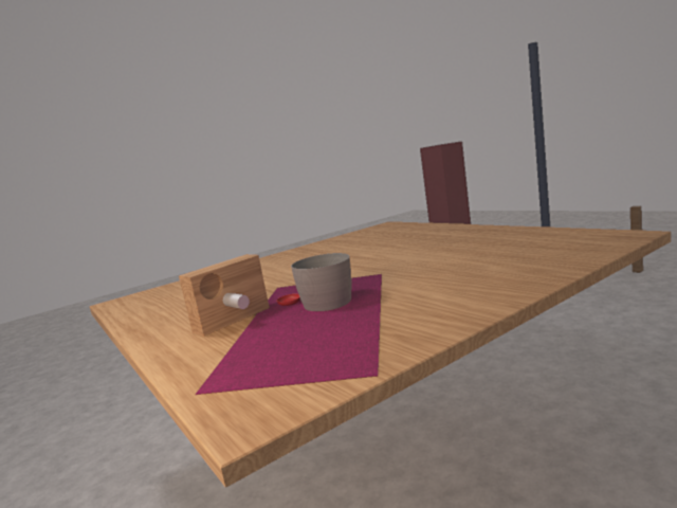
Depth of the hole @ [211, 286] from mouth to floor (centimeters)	1.2
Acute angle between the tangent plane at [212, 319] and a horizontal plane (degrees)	90
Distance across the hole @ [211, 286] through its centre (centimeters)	5.4
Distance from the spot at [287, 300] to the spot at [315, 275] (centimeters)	17.0
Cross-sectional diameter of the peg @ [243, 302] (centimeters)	2.8
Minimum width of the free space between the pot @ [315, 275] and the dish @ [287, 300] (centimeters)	1.8
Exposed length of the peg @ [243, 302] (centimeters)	5.4
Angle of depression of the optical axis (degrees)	12
